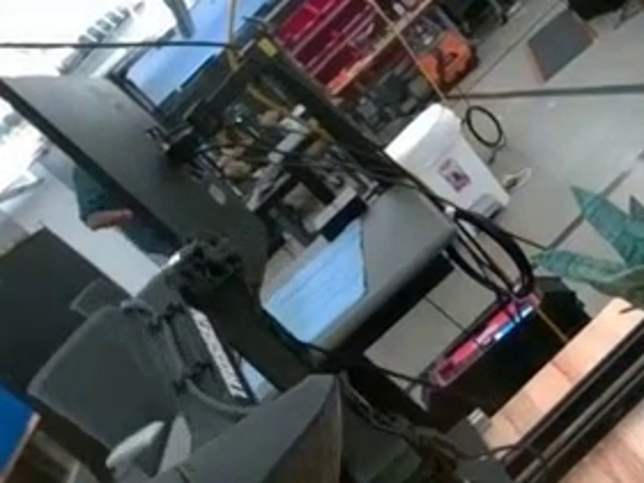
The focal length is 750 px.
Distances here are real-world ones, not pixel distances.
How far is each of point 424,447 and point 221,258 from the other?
0.907ft

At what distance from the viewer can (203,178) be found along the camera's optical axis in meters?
1.400

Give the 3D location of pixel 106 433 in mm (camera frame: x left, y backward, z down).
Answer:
(820, -2985, 750)

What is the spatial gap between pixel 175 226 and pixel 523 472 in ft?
1.886

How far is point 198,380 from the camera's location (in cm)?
53.5

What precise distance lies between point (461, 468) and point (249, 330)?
320 millimetres

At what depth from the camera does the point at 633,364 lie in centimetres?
76.4

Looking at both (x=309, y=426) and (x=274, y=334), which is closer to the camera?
(x=309, y=426)

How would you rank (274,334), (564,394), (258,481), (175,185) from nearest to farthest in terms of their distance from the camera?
(258,481), (274,334), (564,394), (175,185)

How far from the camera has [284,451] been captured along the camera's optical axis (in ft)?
0.259

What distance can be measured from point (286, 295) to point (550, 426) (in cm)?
84.0

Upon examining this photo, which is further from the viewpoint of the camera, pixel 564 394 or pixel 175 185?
pixel 175 185

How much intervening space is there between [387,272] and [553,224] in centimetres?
240.1

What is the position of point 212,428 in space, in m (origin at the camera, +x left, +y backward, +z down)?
(0.072, -0.515, 0.128)

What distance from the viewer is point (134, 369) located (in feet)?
10.979

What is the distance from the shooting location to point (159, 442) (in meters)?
2.580

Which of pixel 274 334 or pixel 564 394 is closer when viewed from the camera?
pixel 274 334

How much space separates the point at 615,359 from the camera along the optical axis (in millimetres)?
785

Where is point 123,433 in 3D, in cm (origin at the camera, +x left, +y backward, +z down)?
(76.6, -300.7, 75.7)

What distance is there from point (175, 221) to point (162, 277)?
1.558 feet

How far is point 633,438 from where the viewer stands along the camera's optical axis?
70.1cm

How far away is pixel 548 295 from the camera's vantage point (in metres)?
2.035

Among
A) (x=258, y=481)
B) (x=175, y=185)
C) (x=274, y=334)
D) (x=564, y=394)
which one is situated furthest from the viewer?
(x=175, y=185)
